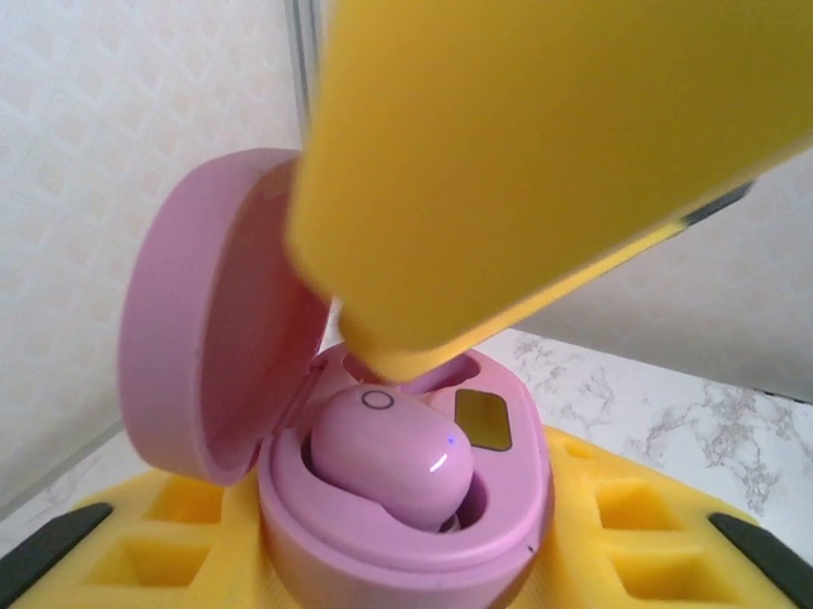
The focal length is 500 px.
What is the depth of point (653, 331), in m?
0.67
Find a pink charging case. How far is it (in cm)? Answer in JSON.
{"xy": [224, 379], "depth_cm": 6.8}
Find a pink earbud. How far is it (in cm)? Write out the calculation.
Pixel: (388, 449)
Opposite edges: (320, 412), (466, 491)
Apparent size = sqrt((466 - 320)**2 + (491 - 412)**2) = 166 px
Real size ~ 2.0 cm
Depth = focal length * real size / apparent size = 500 * 2.0 / 166 = 6.0 cm
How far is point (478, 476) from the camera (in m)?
0.06
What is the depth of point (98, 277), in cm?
49.9
